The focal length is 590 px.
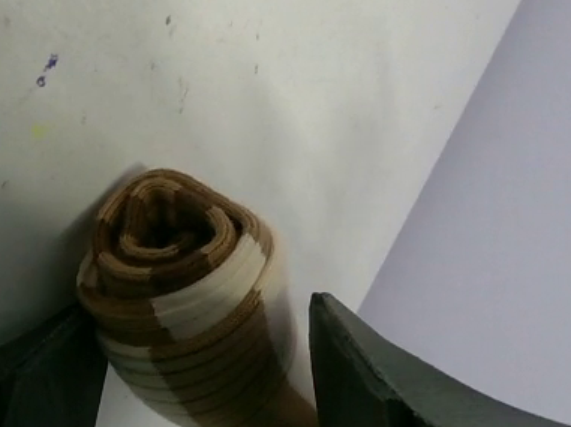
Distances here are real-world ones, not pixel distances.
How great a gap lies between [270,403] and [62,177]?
0.07m

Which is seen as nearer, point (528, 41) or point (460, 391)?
point (460, 391)

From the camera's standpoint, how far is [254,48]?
0.16 m

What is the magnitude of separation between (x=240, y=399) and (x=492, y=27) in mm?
436

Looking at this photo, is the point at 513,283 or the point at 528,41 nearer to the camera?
the point at 513,283

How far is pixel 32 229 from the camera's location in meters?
0.11

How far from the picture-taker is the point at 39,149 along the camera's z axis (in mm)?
105

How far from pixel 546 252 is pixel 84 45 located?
0.53 metres

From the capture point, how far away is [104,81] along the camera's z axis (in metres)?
0.11

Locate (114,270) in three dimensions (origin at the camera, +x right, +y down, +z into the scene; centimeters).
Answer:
(-3.5, 1.2, 11.9)

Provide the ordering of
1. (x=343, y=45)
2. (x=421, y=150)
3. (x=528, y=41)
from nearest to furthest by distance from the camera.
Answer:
(x=343, y=45), (x=421, y=150), (x=528, y=41)

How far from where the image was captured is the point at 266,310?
132 mm

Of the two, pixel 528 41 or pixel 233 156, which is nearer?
pixel 233 156

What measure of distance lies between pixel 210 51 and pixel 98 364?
0.264ft

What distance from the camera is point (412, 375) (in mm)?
93

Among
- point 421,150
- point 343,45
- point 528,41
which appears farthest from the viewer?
point 528,41

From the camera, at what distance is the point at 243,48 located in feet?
0.51

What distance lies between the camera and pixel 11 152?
10.0cm

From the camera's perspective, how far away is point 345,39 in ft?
0.72

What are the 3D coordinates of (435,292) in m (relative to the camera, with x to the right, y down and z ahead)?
(0.139, 0.075, 0.563)

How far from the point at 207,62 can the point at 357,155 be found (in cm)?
16.5

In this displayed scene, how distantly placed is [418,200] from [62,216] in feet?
1.63

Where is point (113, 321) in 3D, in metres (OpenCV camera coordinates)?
(-0.036, 0.023, 0.120)
